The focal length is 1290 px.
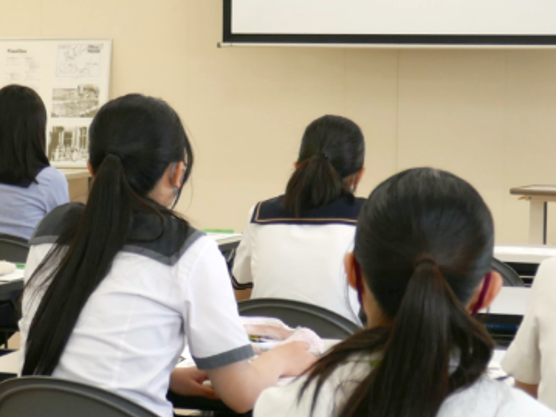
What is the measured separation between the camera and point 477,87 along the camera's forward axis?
6.92 meters

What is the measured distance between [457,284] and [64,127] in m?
6.38

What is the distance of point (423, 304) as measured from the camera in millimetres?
1234

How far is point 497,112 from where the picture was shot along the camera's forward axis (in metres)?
6.89

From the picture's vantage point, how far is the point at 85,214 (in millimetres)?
2277

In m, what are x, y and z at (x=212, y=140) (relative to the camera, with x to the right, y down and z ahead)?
(-0.37, -0.39, 7.34)

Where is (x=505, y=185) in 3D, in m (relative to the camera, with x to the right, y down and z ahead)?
(1.21, -0.12, 6.89)

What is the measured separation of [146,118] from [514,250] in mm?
2191

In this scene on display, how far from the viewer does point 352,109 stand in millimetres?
7090

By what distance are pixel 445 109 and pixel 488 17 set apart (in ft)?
2.10

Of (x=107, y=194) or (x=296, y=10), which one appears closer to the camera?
(x=107, y=194)

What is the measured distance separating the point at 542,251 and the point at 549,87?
108 inches

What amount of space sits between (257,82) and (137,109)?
4.95 metres

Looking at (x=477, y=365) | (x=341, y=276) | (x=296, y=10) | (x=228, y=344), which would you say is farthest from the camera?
(x=296, y=10)

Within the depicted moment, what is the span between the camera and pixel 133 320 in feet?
7.39

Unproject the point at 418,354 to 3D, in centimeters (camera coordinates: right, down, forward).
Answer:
(13, 14, 123)

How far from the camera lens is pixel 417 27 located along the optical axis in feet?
21.7

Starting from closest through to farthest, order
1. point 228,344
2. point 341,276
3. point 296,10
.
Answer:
point 228,344 → point 341,276 → point 296,10

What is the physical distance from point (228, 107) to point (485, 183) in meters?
1.50

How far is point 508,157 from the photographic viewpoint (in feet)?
22.6

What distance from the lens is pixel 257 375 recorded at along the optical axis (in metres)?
2.26

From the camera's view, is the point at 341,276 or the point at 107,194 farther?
the point at 341,276

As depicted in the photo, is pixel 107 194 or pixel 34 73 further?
pixel 34 73
